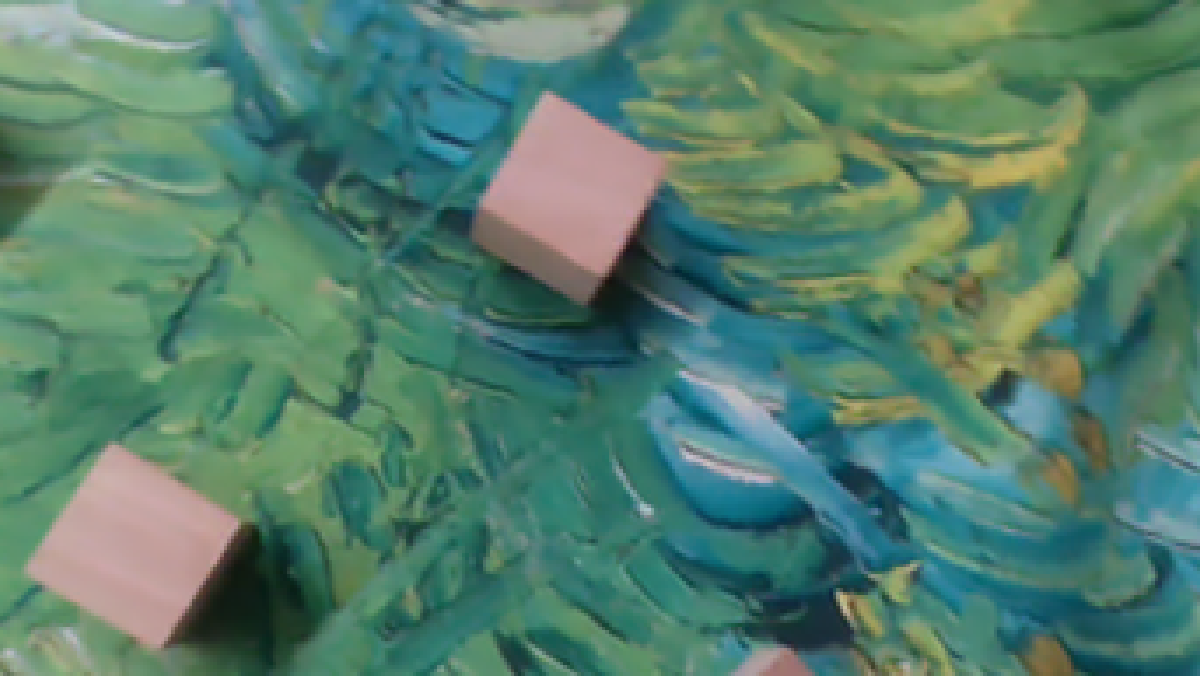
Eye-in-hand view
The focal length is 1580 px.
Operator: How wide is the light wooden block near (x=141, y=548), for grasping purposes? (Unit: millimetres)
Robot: 31 mm
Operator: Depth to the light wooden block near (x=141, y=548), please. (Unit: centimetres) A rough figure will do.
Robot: 31 cm
